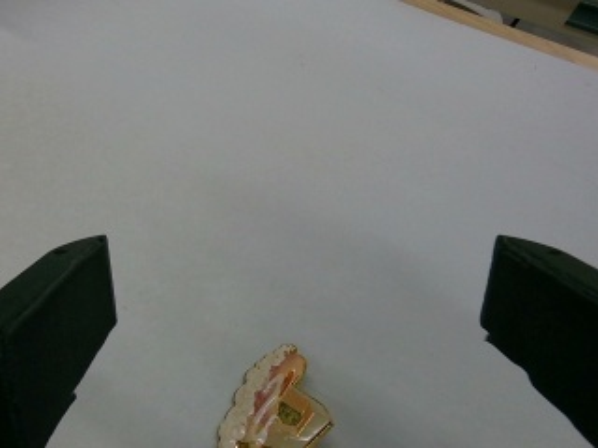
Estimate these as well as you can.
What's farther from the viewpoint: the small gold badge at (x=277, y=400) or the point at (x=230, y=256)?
the point at (x=230, y=256)
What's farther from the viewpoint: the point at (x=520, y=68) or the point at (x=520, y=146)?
the point at (x=520, y=68)
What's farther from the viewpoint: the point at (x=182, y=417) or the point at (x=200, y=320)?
the point at (x=200, y=320)
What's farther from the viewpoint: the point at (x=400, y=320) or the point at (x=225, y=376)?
the point at (x=400, y=320)
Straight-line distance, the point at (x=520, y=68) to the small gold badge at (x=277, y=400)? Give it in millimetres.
308 mm
